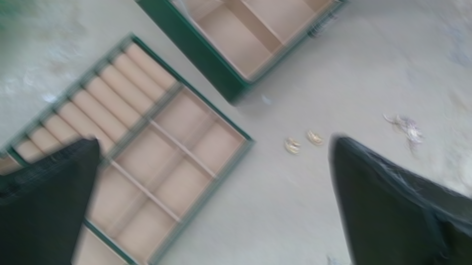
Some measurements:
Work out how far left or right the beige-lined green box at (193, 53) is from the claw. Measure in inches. Looks like 1.3 inches left.
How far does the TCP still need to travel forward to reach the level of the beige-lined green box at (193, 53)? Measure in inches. Approx. 7.9 inches.
